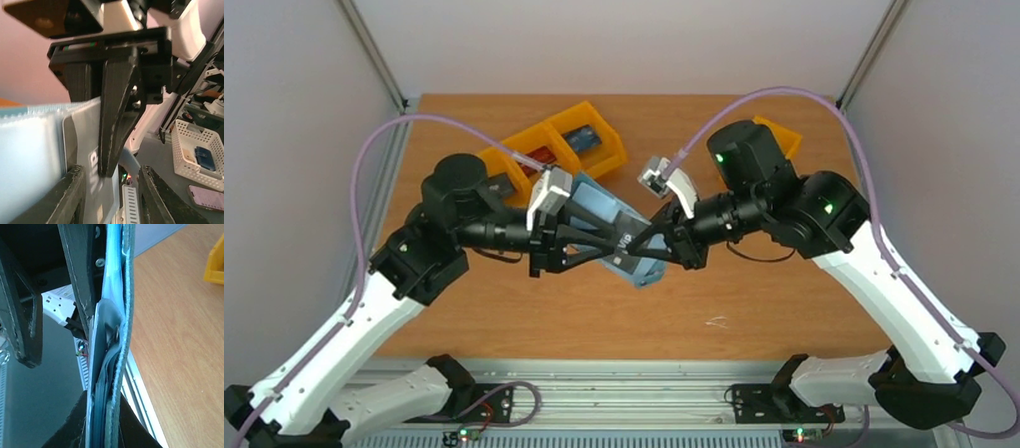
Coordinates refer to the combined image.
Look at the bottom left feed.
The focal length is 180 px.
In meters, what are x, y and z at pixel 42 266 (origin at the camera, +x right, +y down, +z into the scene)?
(-0.048, -0.049, 0.124)

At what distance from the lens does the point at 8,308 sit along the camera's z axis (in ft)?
0.26

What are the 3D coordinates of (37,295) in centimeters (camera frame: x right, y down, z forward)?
(-5.4, -2.9, 12.9)

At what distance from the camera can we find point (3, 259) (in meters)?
0.09

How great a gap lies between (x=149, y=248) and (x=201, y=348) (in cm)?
41.4

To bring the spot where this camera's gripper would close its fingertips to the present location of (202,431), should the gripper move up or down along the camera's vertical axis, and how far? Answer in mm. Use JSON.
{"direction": "down", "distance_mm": 158}

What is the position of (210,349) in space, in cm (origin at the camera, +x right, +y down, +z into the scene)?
(22.6, 3.1, 43.5)

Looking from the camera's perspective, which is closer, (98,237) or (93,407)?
(93,407)

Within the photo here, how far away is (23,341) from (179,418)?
0.41m

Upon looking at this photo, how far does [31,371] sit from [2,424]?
0.661 ft

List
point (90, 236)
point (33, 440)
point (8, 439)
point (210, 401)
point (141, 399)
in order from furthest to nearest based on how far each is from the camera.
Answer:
point (8, 439) → point (33, 440) → point (141, 399) → point (210, 401) → point (90, 236)

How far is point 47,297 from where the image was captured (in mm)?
428

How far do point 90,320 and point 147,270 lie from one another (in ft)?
1.95

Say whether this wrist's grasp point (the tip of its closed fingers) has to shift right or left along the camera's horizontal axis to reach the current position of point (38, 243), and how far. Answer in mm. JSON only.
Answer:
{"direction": "left", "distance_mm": 40}

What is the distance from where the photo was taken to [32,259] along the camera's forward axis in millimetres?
117

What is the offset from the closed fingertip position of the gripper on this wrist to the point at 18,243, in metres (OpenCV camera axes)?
(-0.050, -0.088, 0.009)

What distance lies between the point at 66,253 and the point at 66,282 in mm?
58

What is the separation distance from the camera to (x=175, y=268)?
574mm

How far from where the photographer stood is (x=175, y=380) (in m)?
0.44

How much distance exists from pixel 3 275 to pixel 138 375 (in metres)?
0.44

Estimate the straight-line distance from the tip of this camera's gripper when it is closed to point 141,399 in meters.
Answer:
0.39

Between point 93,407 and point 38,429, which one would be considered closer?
point 93,407

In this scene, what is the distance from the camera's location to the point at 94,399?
0.07 meters

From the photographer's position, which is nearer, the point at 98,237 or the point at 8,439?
the point at 98,237

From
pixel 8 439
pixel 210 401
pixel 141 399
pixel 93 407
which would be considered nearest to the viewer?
pixel 93 407

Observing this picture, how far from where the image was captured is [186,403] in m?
0.41

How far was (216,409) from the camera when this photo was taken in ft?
1.25
